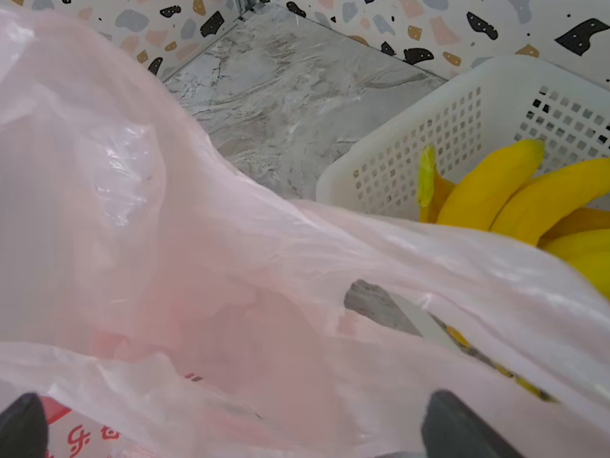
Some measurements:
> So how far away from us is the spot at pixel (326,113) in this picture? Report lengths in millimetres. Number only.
569
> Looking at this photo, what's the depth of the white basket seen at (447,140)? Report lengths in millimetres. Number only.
453
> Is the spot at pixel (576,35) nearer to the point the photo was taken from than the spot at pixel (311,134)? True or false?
true
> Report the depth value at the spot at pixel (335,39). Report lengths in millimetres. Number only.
647
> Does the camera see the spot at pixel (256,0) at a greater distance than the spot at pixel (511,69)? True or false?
true
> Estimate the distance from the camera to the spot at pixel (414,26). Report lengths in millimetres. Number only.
568
